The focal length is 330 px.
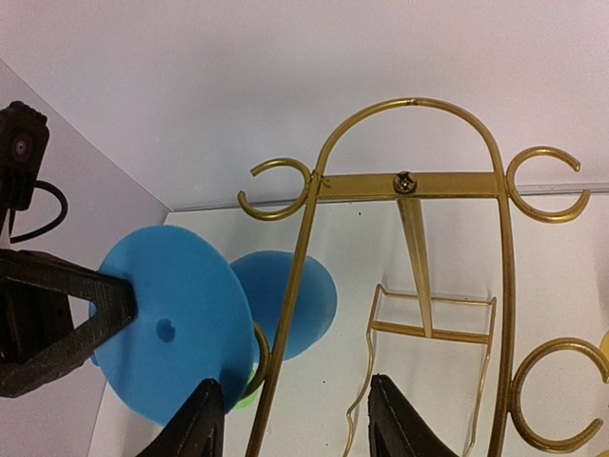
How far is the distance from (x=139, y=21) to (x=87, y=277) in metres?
0.383

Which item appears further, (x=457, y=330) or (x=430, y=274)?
(x=430, y=274)

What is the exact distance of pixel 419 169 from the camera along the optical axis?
0.476 metres

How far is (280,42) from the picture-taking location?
1.110 ft

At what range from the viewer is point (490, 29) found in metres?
0.254

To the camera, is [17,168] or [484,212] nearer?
[17,168]

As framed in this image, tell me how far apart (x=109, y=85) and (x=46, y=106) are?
20.3 centimetres

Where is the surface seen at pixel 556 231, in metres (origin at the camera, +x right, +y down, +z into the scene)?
(0.366, 0.004, 0.364)

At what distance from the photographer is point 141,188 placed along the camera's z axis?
71.6 centimetres

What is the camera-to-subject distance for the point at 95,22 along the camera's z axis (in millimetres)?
331

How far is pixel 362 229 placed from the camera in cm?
51.4

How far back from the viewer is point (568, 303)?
31.5 cm

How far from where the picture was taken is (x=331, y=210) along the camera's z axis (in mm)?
558

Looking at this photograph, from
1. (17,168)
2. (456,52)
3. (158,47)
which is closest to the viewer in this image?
(17,168)

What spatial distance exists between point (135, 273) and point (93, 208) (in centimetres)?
61.7

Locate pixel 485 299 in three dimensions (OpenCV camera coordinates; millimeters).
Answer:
(246, 92, 375)

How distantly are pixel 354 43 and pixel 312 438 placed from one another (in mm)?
492
